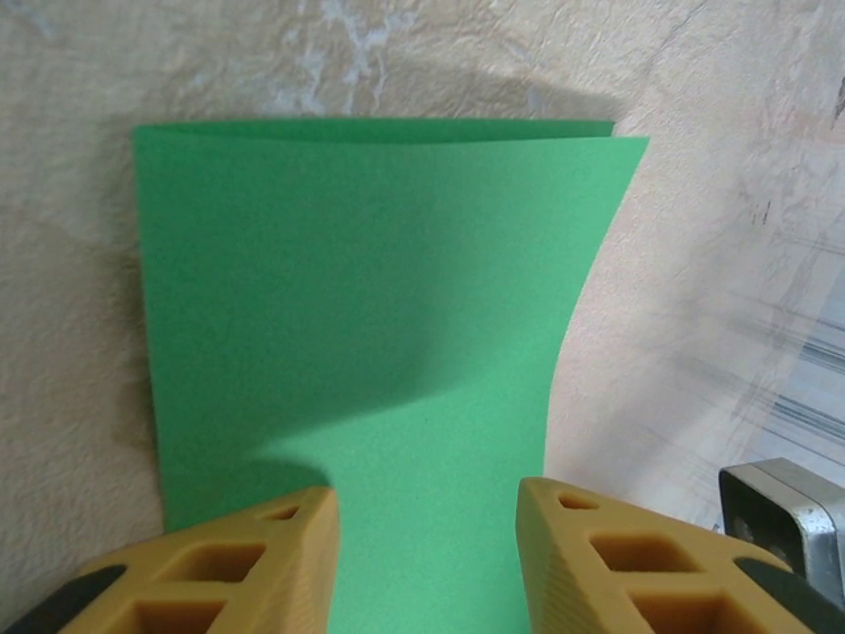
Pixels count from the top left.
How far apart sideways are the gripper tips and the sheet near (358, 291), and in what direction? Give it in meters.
left: 0.010 m
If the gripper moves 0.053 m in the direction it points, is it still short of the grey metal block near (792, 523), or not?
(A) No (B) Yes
(A)
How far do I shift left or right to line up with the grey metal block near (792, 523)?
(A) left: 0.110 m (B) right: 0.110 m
(B)
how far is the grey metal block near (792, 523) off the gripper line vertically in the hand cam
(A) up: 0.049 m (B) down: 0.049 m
(B)
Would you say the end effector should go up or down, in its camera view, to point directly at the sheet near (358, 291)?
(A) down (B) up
(B)
